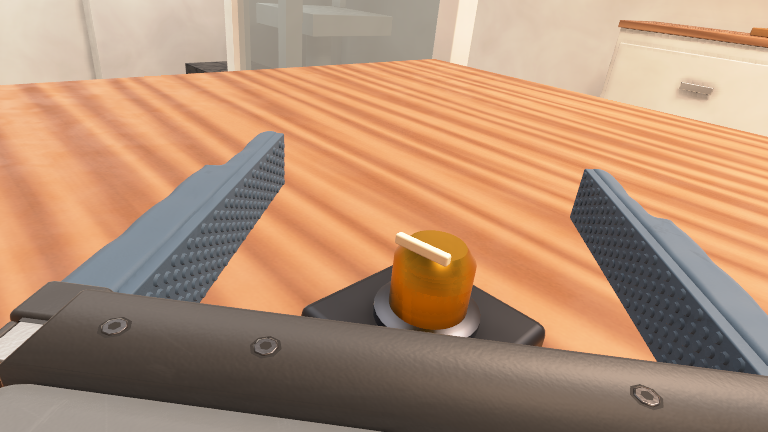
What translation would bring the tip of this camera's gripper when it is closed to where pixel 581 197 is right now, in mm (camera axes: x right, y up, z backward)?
(64, -10, 8)

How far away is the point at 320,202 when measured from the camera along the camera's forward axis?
0.390m

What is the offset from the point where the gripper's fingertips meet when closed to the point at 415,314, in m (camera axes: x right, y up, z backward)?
(-0.006, -0.062, -0.002)

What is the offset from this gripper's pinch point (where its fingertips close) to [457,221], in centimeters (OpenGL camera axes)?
(4.0, -2.2, -17.6)

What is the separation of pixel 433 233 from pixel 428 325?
0.140 ft

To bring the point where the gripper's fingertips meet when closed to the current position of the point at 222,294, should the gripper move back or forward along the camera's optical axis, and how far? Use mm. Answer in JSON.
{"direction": "forward", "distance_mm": 64}

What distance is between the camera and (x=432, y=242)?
0.700 ft

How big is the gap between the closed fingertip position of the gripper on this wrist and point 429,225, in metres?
0.168

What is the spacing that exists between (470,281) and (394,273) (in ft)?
0.112

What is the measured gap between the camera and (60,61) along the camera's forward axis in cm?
295.5

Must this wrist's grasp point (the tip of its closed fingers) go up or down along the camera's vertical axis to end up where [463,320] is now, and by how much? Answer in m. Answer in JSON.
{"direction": "down", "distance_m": 0.066}

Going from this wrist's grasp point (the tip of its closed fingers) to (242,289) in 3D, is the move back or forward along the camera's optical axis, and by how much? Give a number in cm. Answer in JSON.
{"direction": "forward", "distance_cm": 7.0}

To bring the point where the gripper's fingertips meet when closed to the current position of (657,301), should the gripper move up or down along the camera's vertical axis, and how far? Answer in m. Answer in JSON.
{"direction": "down", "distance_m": 0.042}

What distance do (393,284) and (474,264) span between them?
3.8 centimetres

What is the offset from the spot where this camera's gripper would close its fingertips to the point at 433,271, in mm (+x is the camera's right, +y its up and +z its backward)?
(1, -41, 7)

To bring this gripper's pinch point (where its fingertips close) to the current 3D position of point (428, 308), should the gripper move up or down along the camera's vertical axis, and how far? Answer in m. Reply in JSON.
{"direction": "down", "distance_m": 0.058}

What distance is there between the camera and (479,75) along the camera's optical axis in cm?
103.1

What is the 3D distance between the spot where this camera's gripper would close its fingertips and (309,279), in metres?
0.122

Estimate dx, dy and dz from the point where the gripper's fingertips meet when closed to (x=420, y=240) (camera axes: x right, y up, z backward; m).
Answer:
(-0.003, -0.029, -0.007)

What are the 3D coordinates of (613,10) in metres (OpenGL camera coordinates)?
(1.286, 1.152, -2.623)
